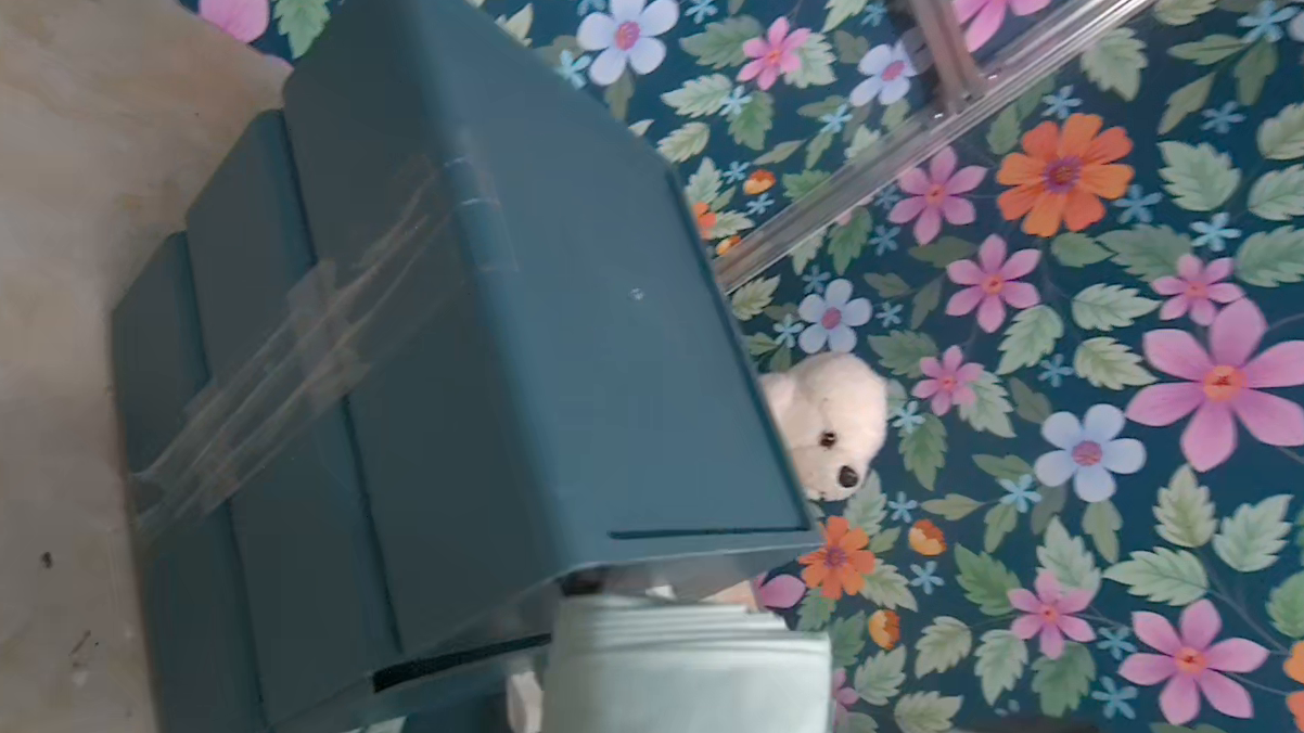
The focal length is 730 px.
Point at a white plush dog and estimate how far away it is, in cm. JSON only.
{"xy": [826, 399], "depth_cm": 64.6}
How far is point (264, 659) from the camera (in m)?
0.244
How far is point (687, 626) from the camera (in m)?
0.161
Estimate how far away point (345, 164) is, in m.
0.240
